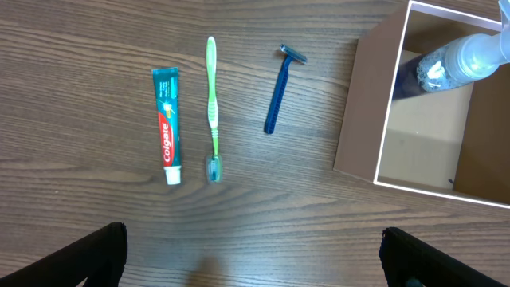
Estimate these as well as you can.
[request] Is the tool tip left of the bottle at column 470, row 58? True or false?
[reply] true
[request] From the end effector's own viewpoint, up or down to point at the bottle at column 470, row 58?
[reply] up
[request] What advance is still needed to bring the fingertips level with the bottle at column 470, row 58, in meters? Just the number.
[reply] 0.172
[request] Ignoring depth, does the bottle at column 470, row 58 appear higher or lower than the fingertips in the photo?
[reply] higher
